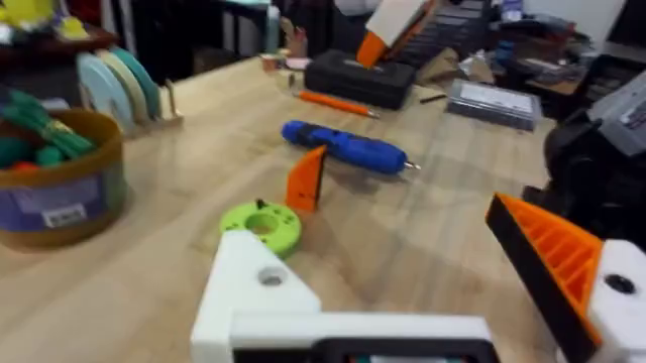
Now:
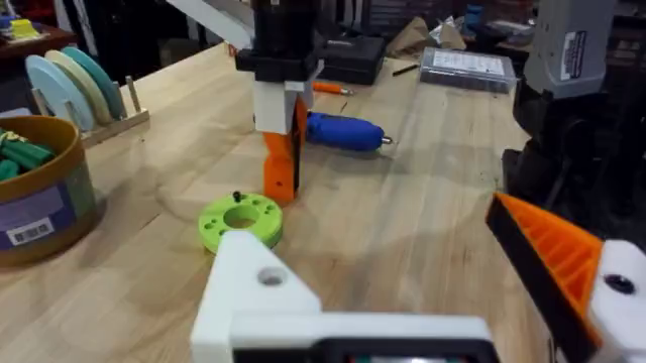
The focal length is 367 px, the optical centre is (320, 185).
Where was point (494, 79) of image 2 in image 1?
[520, 115]
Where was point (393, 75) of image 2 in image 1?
[420, 102]
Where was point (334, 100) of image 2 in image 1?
[361, 121]
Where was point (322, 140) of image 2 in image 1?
[347, 158]
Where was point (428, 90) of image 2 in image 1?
[454, 120]
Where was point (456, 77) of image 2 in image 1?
[483, 110]
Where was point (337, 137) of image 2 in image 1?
[360, 157]
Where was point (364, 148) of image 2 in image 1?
[386, 171]
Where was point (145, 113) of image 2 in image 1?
[181, 116]
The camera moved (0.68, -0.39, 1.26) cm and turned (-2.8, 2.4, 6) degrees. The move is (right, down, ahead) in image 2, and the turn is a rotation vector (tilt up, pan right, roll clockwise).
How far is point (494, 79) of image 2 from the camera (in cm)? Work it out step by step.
Match in image 1: (520, 115)
Lens distortion: small
With the camera's turn undone = (520, 115) rotated by (2.8, -2.4, -6) degrees = (494, 78)
Shift in y = 78 − 79 = -1 px, too small to triangulate
Depth ≈ 77.6 cm
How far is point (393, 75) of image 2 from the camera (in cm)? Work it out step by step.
Match in image 1: (420, 102)
Lens distortion: small
With the camera's turn undone = (420, 102) rotated by (2.8, -2.4, -6) degrees = (395, 75)
Shift in x = 395 − 393 = 2 px, too small to triangulate
Depth ≈ 83.9 cm
